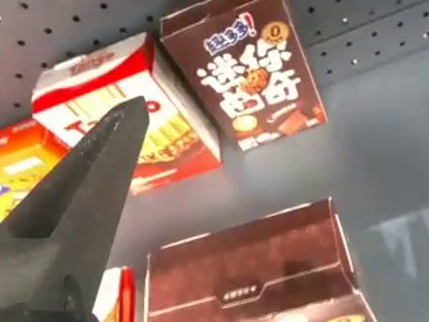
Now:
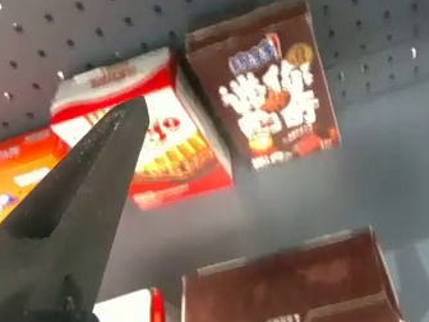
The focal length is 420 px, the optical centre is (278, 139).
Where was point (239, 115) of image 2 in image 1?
[220, 97]
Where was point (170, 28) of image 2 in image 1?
[147, 12]
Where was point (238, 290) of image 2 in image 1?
[198, 265]
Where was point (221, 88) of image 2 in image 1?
[199, 70]
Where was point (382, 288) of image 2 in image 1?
[338, 257]
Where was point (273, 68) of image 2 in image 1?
[250, 48]
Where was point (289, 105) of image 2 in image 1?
[269, 85]
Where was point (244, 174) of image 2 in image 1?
[231, 156]
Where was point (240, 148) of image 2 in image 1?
[226, 130]
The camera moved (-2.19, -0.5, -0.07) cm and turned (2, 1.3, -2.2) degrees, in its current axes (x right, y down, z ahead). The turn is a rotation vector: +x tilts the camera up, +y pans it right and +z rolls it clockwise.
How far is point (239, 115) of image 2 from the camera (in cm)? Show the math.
Match in image 1: (220, 97)
Lens distortion: small
With the camera's turn undone = (220, 97) rotated by (-2, -1.3, 2.2) degrees = (212, 109)
Disparity in x = 212 - 239 = -27 px
Pixels from centre = 212 - 278 = -66 px
Depth = (focal length * move right - pixels from centre * move ahead) / disparity = (420 * (-2.19) - (-66) * (-0.07)) / (-27) = (-919.8 - 4.62) / (-27) = -924.42 / (-27) = 34.2 cm
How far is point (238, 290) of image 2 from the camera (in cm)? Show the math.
Match in image 1: (198, 265)
Lens distortion: small
With the camera's turn undone = (198, 265) rotated by (-2, -1.3, 2.2) degrees = (182, 278)
Disparity in x = 182 - 238 = -56 px
Pixels from centre = 182 - 278 = -96 px
Depth = (focal length * move right - pixels from centre * move ahead) / disparity = (420 * (-2.19) - (-96) * (-0.07)) / (-56) = (-919.8 - 6.72) / (-56) = -926.52 / (-56) = 16.5 cm
